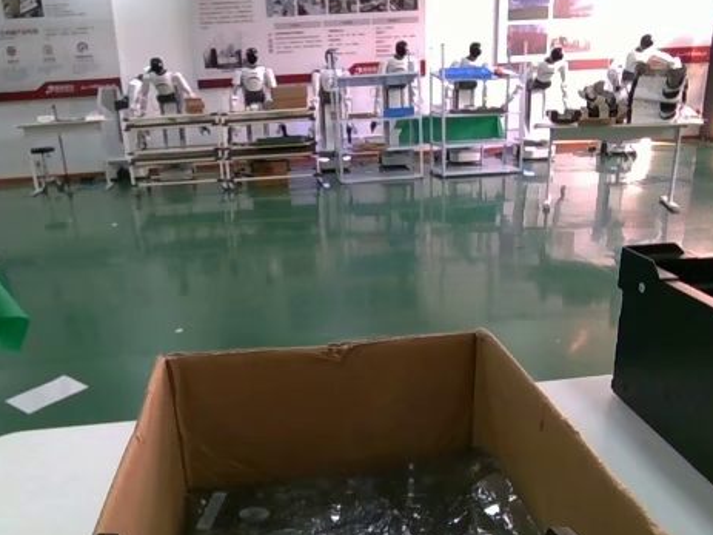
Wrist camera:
When the point at (467, 375) and the point at (225, 161) are compared by camera distance, the farther is the point at (225, 161).
When the point at (56, 17) and the point at (598, 363) are compared by camera distance, the farther is the point at (56, 17).
When the point at (105, 364) and the point at (401, 255) are compared by camera distance, the farther is the point at (401, 255).
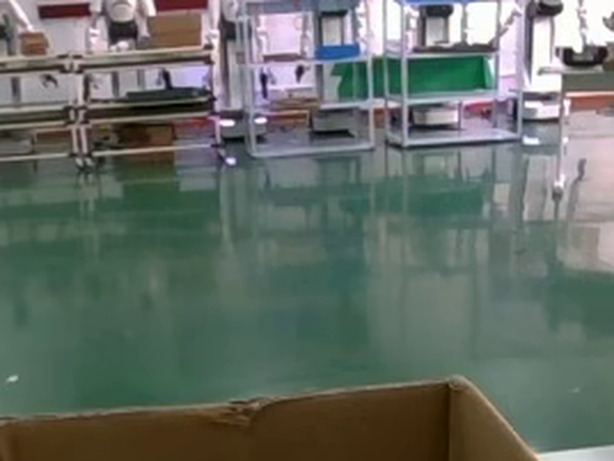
When the point at (356, 340) and the point at (445, 67) are compared by camera distance, the farther is the point at (445, 67).
When the point at (351, 420) and the point at (246, 24) are compared by camera distance, the farther is the point at (246, 24).
When the point at (569, 319) and the point at (3, 102) are compared by camera distance, the farther is the point at (3, 102).
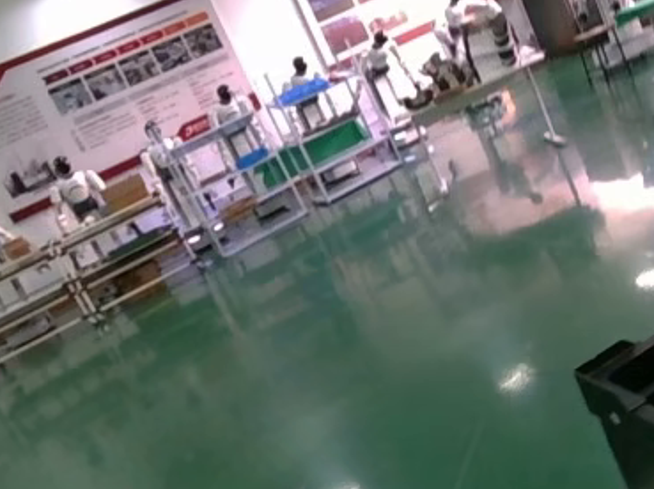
When the point at (380, 360) and the point at (286, 137) are compared by camera distance, the farther is the point at (286, 137).
When the point at (29, 54) and the point at (59, 424) are compared by camera distance, the farther is the point at (29, 54).
When the point at (225, 447) and the point at (66, 351) are compared by camera distance, the farther is the point at (66, 351).
